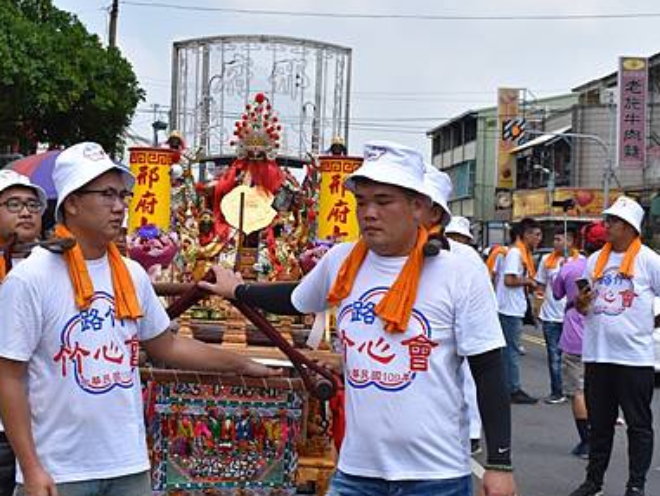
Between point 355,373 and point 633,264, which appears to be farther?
point 633,264

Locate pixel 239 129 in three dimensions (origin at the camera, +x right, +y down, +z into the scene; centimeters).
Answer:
(-60, -79, 789)

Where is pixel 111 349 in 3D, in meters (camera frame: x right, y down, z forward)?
(-0.69, 0.32, 3.74)

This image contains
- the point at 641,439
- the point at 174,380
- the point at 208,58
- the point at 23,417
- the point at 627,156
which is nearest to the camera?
the point at 23,417

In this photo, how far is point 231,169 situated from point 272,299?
11.4 feet

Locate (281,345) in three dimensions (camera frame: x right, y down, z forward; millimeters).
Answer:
(-191, 385, 4662)

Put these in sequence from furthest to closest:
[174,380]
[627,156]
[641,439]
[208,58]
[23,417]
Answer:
1. [627,156]
2. [208,58]
3. [641,439]
4. [174,380]
5. [23,417]

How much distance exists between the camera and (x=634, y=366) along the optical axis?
7887 millimetres

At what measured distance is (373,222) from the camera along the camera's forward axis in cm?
387

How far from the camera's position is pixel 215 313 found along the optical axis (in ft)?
23.0

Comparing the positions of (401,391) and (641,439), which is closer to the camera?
(401,391)

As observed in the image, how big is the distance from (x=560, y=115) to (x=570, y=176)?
11.8 ft

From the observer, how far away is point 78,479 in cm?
364

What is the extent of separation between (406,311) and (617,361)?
4.50m

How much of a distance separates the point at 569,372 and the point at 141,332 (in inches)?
295

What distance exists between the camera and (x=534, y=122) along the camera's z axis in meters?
63.7

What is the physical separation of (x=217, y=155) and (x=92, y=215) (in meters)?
4.95

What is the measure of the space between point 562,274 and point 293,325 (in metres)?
5.22

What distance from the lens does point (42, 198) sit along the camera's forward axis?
15.9 ft

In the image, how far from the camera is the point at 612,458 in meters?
9.95

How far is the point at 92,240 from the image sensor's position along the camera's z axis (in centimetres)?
381

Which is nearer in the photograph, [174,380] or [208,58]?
[174,380]

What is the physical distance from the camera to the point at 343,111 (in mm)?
10084
